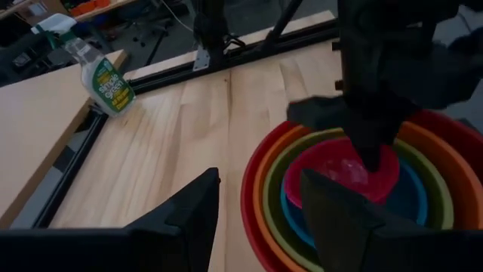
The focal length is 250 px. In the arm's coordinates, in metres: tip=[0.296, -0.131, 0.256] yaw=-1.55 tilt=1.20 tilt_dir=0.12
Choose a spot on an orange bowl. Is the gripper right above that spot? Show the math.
Orange bowl: pixel (453, 167)
Going straight down, the gripper lands: below the image
Error right in the image ≈ 0.172 m
Error up in the image ≈ 0.095 m
Image right, in the arm's axes = (cos(yaw), sin(yaw)) = (cos(-1.55), sin(-1.55)) = (0.021, -1.000)
Image up, in the arm's axes = (-sin(yaw), cos(yaw)) = (1.000, 0.021)
Move = error right × image right + error up × image up = 0.172 × (0.021, -1.000) + 0.095 × (1.000, 0.021) = (0.099, -0.170) m
Target = tip + move = (0.296, -0.131) + (0.099, -0.170) = (0.395, -0.301) m
Distance to move = √(0.099² + (-0.170)²) = 0.197 m
Lined up (within 0.02 m)? 0.197 ≥ 0.02, so no
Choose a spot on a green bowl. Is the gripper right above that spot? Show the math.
Green bowl: pixel (300, 252)
Going straight down, the gripper lands: below the image
Error right in the image ≈ 0.005 m
Error up in the image ≈ 0.036 m
Image right, in the arm's axes = (cos(yaw), sin(yaw)) = (cos(-1.55), sin(-1.55)) = (0.021, -1.000)
Image up, in the arm's axes = (-sin(yaw), cos(yaw)) = (1.000, 0.021)
Move = error right × image right + error up × image up = 0.005 × (0.021, -1.000) + 0.036 × (1.000, 0.021) = (0.036, -0.004) m
Target = tip + move = (0.296, -0.131) + (0.036, -0.004) = (0.332, -0.135) m
Distance to move = √(0.036² + (-0.004)²) = 0.036 m
Lined up (within 0.02 m)? 0.036 ≥ 0.02, so no
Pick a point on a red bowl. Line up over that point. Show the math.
Red bowl: pixel (253, 235)
Going straight down, the gripper lands: below the image
Error right in the image ≈ -0.039 m
Error up in the image ≈ 0.054 m
Image right, in the arm's axes = (cos(yaw), sin(yaw)) = (cos(-1.55), sin(-1.55)) = (0.021, -1.000)
Image up, in the arm's axes = (-sin(yaw), cos(yaw)) = (1.000, 0.021)
Move = error right × image right + error up × image up = -0.039 × (0.021, -1.000) + 0.054 × (1.000, 0.021) = (0.053, 0.040) m
Target = tip + move = (0.296, -0.131) + (0.053, 0.040) = (0.349, -0.091) m
Distance to move = √(0.053² + 0.040²) = 0.066 m
Already lined up (within 0.02 m)? 0.066 ≥ 0.02, so no
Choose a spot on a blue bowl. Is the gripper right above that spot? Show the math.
Blue bowl: pixel (406, 202)
Going straight down, the gripper lands: below the image
Error right in the image ≈ 0.127 m
Error up in the image ≈ 0.081 m
Image right, in the arm's axes = (cos(yaw), sin(yaw)) = (cos(-1.55), sin(-1.55)) = (0.021, -1.000)
Image up, in the arm's axes = (-sin(yaw), cos(yaw)) = (1.000, 0.021)
Move = error right × image right + error up × image up = 0.127 × (0.021, -1.000) + 0.081 × (1.000, 0.021) = (0.084, -0.125) m
Target = tip + move = (0.296, -0.131) + (0.084, -0.125) = (0.380, -0.256) m
Distance to move = √(0.084² + (-0.125)²) = 0.151 m
Lined up (within 0.02 m)? 0.151 ≥ 0.02, so no
